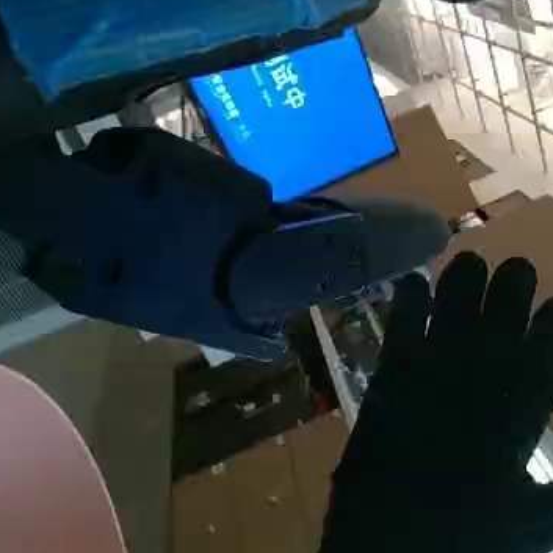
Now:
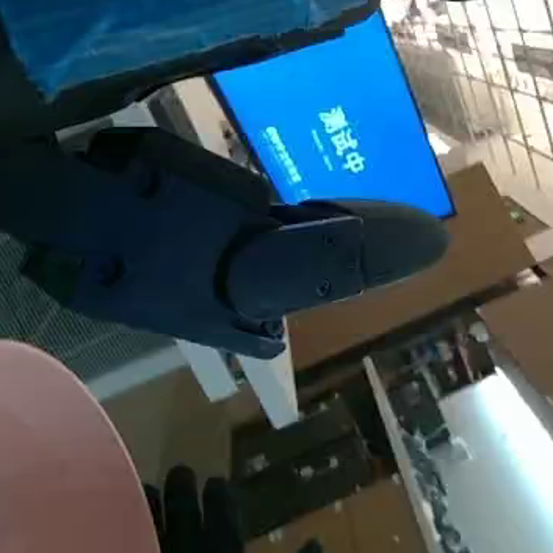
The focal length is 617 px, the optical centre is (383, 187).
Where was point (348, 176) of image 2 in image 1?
[287, 111]
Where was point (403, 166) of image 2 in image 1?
[345, 104]
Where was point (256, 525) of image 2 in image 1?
[200, 460]
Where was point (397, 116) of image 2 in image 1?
[340, 52]
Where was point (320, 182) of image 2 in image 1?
[257, 117]
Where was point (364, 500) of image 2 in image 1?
[305, 433]
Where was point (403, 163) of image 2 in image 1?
[345, 101]
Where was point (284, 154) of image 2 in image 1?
[220, 88]
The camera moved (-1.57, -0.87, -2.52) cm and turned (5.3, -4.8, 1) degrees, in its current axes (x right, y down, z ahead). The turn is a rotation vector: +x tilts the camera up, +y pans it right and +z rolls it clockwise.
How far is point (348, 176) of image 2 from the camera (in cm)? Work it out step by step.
In image 1: (287, 111)
Lens distortion: small
Corrected for the turn = (287, 111) rotated by (-5.3, 4.8, -1) degrees = (339, 170)
Disparity in x = 339 - 348 = -9 px, too small to triangulate
Estimated depth: about 136.9 cm
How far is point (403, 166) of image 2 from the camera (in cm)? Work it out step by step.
In image 1: (345, 104)
Lens distortion: small
Corrected for the turn = (345, 104) rotated by (-5.3, 4.8, -1) degrees = (396, 162)
Disparity in x = 396 - 403 = -7 px, too small to triangulate
Estimated depth: about 140.7 cm
